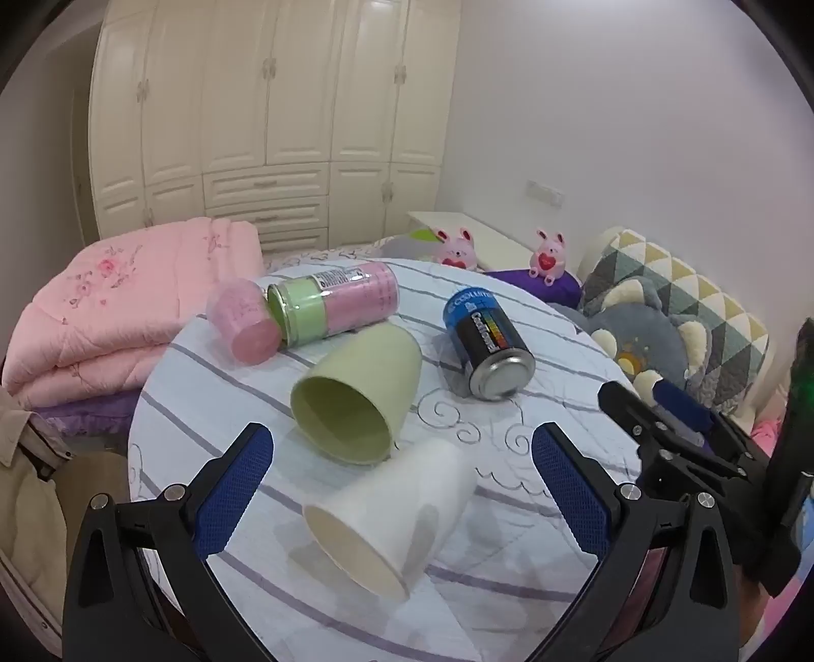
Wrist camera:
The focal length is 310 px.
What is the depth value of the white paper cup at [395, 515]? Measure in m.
approximately 0.129 metres
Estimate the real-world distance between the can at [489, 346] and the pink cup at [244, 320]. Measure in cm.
approximately 22.0 centimetres
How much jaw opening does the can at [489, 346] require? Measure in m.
approximately 0.060 metres
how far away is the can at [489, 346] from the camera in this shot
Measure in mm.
approximately 263 millimetres
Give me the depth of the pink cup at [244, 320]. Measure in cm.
approximately 26.4 centimetres
